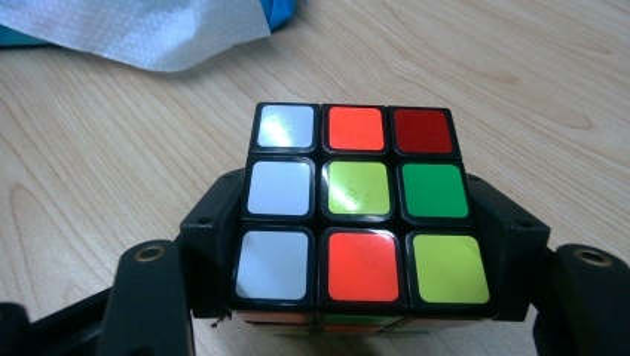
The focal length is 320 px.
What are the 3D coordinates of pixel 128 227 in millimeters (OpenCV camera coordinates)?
(-76, 20, 132)

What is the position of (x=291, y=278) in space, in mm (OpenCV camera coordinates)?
(-5, 21, 69)

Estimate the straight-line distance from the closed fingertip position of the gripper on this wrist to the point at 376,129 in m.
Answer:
0.035

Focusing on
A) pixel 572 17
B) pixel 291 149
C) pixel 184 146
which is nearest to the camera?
pixel 291 149

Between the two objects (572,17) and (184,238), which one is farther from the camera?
(572,17)

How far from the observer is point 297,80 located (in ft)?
0.573

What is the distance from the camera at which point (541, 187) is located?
142 millimetres

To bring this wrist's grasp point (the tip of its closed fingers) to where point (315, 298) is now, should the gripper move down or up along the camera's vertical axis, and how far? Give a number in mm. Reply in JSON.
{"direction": "down", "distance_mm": 17}

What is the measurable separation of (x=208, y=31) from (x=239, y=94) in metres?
0.035

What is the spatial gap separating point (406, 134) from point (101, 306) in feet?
0.261

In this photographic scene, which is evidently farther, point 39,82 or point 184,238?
point 39,82

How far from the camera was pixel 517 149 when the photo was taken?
15.2 centimetres

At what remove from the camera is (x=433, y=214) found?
7.6cm

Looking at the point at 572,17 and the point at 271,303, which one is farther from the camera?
the point at 572,17

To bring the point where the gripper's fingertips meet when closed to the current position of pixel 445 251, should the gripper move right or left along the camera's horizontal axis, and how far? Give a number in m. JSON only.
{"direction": "right", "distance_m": 0.020}

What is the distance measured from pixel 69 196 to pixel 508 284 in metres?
0.164

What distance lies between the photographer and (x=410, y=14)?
20.6cm

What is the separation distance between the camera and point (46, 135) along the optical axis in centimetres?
15.5

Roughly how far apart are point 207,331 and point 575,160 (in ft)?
0.574

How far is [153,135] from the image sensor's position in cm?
15.6

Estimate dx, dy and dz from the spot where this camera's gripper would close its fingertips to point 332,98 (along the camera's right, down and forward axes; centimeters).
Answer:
(0.1, -5.0, 5.6)

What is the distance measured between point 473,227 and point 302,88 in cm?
12.2

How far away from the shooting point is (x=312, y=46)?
189 mm

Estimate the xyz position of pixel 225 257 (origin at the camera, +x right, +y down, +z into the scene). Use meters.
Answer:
(-0.020, 0.017, 0.071)

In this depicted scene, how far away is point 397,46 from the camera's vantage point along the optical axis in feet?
0.622

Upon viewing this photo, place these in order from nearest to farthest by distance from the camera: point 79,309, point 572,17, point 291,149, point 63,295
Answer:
point 79,309 → point 291,149 → point 63,295 → point 572,17

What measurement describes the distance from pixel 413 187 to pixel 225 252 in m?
0.047
